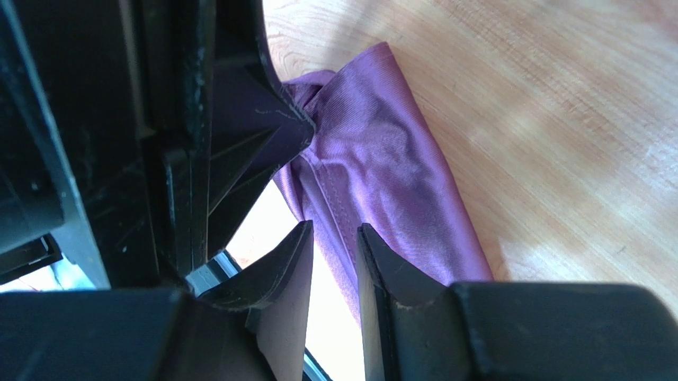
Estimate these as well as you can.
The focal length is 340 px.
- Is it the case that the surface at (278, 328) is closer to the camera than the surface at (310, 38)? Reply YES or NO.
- YES
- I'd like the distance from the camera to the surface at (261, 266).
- 95 millimeters
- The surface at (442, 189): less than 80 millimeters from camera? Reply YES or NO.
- NO
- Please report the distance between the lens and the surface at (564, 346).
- 30 millimeters
